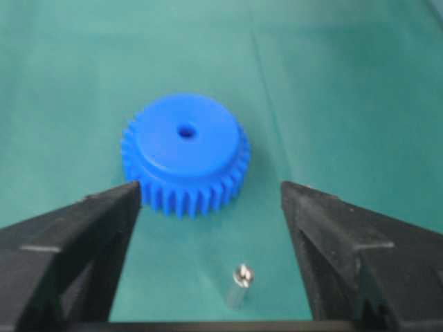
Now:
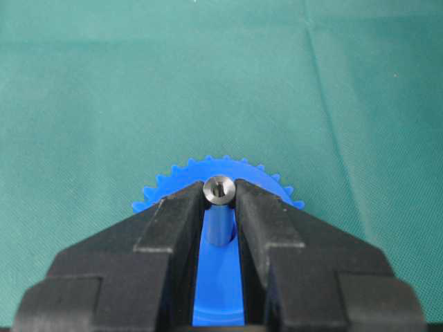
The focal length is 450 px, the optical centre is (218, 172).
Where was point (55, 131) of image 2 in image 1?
[82, 107]
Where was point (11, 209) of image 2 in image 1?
[49, 153]
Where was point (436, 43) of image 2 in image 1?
[351, 61]
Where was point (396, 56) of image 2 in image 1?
[322, 69]
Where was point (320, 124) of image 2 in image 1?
[267, 108]
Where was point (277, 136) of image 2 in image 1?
[237, 114]
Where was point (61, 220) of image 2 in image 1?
[85, 160]
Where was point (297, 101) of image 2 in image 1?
[252, 94]
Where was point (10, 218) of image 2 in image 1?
[49, 158]
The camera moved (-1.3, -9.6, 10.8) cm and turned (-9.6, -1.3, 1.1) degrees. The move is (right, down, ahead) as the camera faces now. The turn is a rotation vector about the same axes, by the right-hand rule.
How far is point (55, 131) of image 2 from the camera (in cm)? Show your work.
Same point in image 1: (82, 107)
Lens distortion: small
Corrected for the turn = (82, 107) rotated by (9.6, 1.3, -1.1) degrees = (86, 31)
Parallax in y = 31 - 131 = -100 px
Pixels from centre = 31 - 172 = -141 px
Depth = (focal length * move down - pixels from centre * move ahead) / parallax = (450 * (-9.6) - (-141) * 10.8) / (-100) = (-4320 - (-1522.8)) / (-100) = -2797.2 / (-100) = 28.0 cm
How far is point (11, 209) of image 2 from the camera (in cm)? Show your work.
Same point in image 1: (49, 153)
Lens distortion: small
Corrected for the turn = (49, 153) rotated by (9.6, 1.3, -1.1) degrees = (56, 80)
Parallax in y = 80 - 209 = -129 px
Pixels from centre = 80 - 172 = -92 px
Depth = (focal length * move down - pixels from centre * move ahead) / parallax = (450 * (-9.6) - (-92) * 10.8) / (-129) = (-4320 - (-993.6)) / (-129) = -3326.4 / (-129) = 25.8 cm
